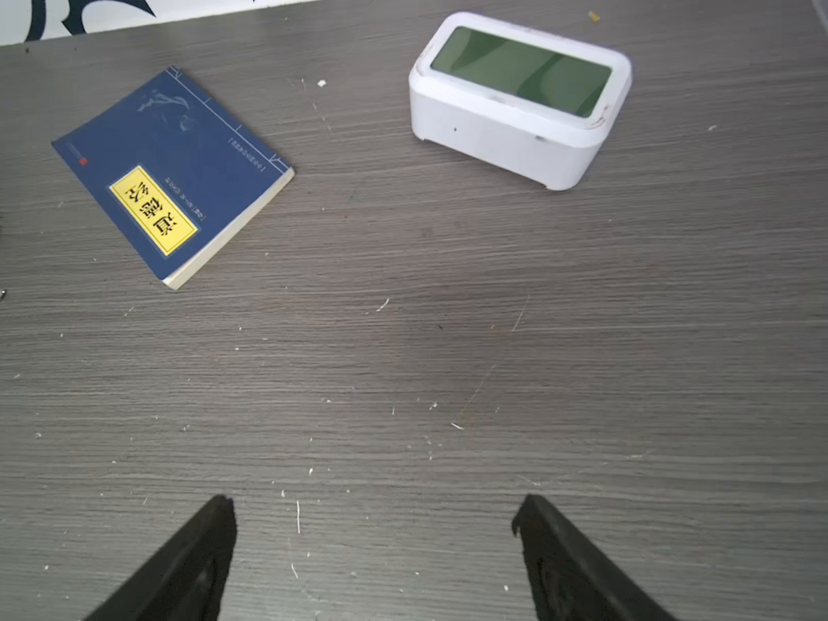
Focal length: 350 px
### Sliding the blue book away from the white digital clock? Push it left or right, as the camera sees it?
left

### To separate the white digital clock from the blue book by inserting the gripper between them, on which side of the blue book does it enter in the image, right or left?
right

